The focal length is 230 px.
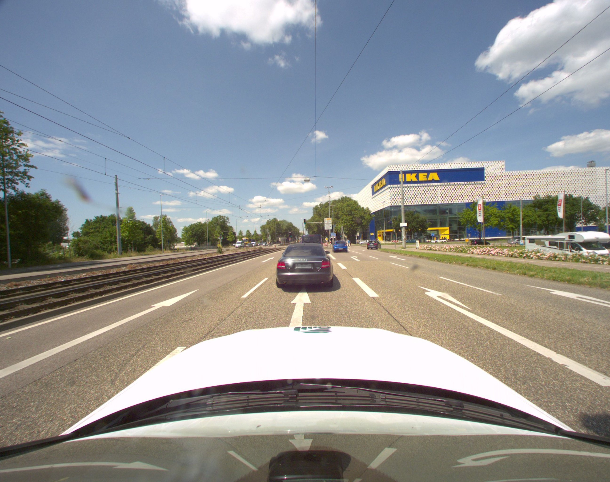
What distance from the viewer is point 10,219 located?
20.8 meters

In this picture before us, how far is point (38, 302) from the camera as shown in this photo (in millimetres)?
7032

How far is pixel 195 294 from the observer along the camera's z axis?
22.3 feet

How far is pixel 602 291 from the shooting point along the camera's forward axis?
242 inches

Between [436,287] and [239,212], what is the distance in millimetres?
31492

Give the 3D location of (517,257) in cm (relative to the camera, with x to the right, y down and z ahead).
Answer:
(1337, 115, 1464)

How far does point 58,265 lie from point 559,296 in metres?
35.6

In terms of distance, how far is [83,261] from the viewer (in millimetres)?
27021

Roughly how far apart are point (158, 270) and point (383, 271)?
42.7 feet

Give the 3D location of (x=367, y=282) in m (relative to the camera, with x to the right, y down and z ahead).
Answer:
(2.04, 1.48, 8.02)

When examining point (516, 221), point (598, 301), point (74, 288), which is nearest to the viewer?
point (598, 301)

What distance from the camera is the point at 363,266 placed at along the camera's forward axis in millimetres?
12816

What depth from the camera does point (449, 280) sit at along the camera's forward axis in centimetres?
822

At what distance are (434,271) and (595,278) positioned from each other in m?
4.62

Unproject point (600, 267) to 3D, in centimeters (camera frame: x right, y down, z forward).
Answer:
(1197, 113, 938)

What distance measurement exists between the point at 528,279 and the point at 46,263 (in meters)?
37.6

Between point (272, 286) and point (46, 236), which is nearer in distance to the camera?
point (272, 286)

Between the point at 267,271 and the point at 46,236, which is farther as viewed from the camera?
the point at 46,236

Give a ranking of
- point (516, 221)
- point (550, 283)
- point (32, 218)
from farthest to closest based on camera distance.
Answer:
1. point (516, 221)
2. point (32, 218)
3. point (550, 283)

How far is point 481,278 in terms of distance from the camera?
27.7ft

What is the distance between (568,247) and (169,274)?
36.4 m

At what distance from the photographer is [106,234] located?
69683mm
